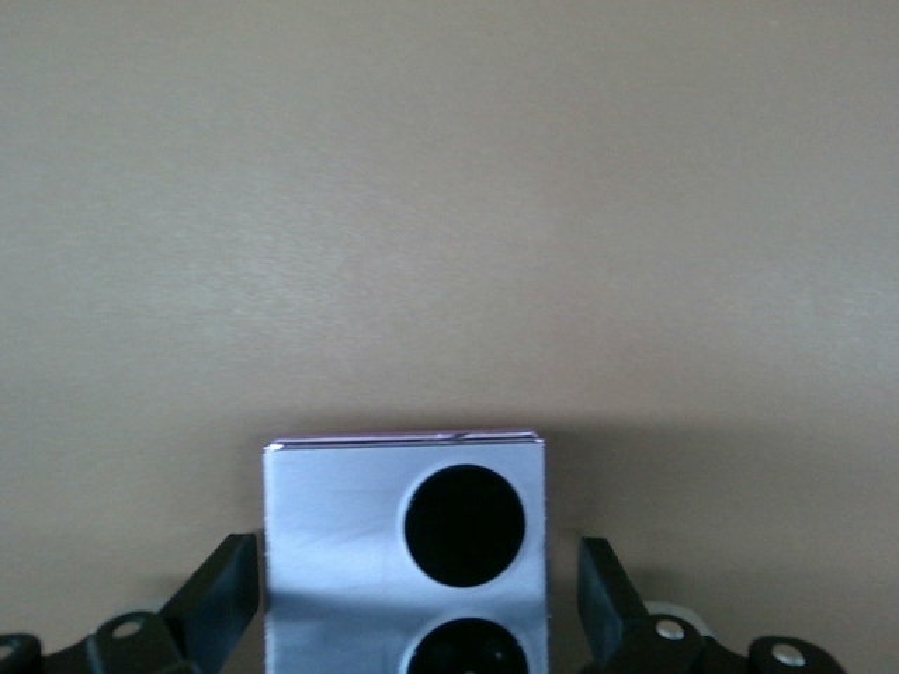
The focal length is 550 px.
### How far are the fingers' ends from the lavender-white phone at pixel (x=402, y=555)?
I'd put it at 3.5 cm.

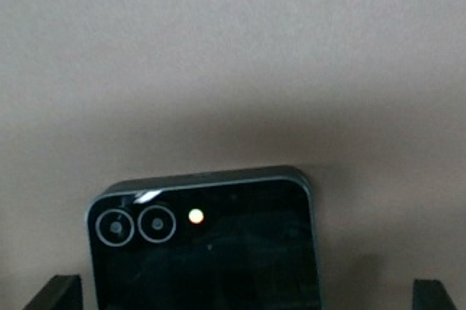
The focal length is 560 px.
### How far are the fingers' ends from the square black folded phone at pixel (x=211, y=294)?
I'd put it at 1.4 cm.

